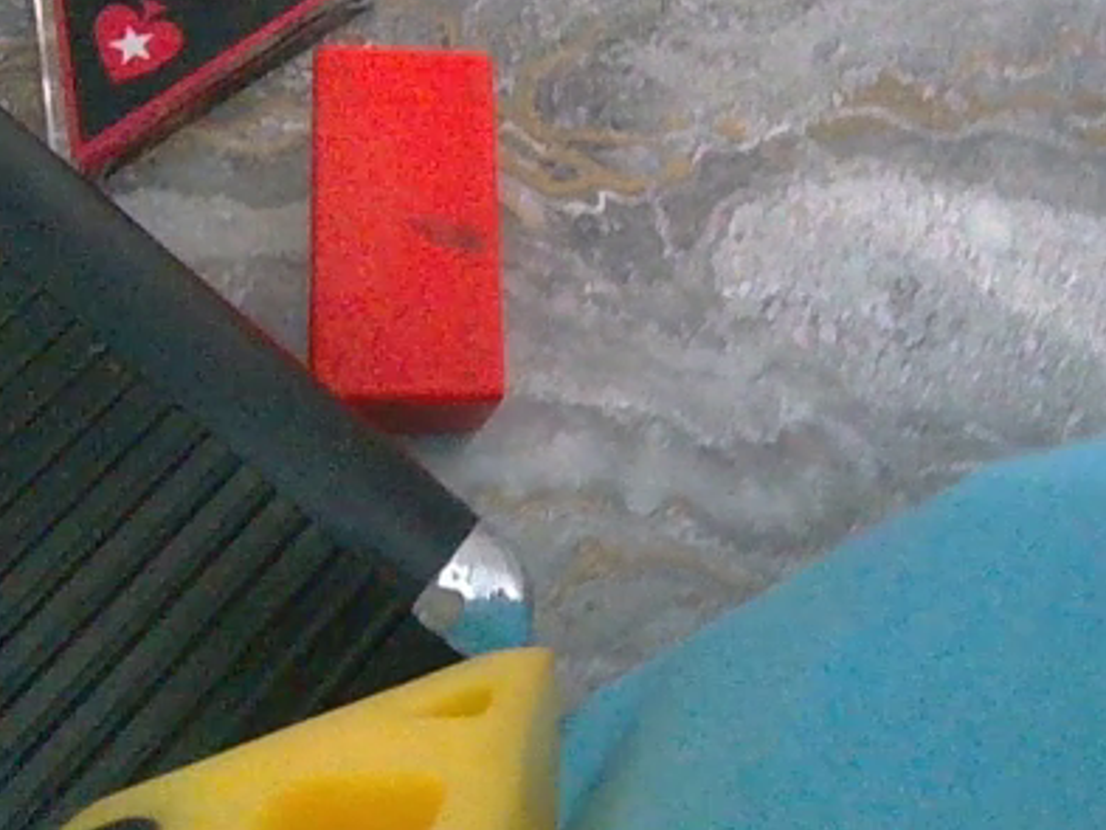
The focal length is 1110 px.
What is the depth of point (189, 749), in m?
0.116
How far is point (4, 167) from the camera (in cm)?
12.9
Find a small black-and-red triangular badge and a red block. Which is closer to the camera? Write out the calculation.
Small black-and-red triangular badge: pixel (164, 9), depth ≈ 19.9 cm
Red block: pixel (409, 299), depth ≈ 17.2 cm
Compare the depths: 17.2 < 19.9
Answer: red block
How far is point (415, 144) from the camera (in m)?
0.179
